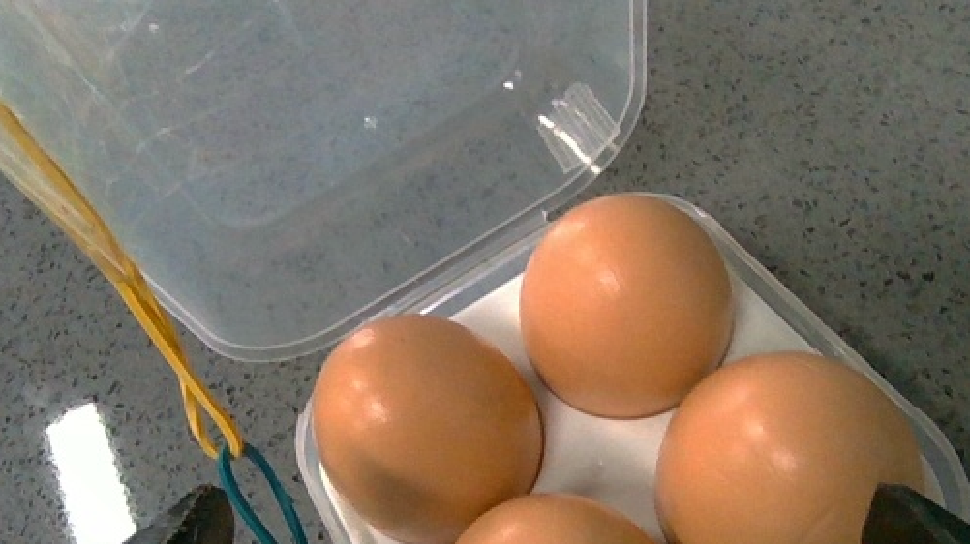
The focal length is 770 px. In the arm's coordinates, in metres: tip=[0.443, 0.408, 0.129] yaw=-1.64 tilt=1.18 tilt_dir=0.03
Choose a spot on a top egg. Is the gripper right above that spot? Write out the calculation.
Top egg: pixel (626, 291)
Spot straight below the gripper: (545, 541)
Error right in the image ~ 0.016 m
Error up in the image ~ 0.045 m
Image right, in the arm's axes = (cos(yaw), sin(yaw)) = (cos(-1.64), sin(-1.64)) = (-0.069, -0.998)
Image up, in the arm's axes = (-sin(yaw), cos(yaw)) = (0.998, -0.069)
Move = error right * image right + error up * image up = 0.016 * (-0.069, -0.998) + 0.045 * (0.998, -0.069) = (0.044, -0.019) m
Goal = tip + move = (0.443, 0.408) + (0.044, -0.019) = (0.487, 0.389) m
Length of the move = sqrt(0.044**2 + (-0.019)**2) = 0.048 m
Lined up (within 0.02 m)? 0.048 >= 0.02, so no
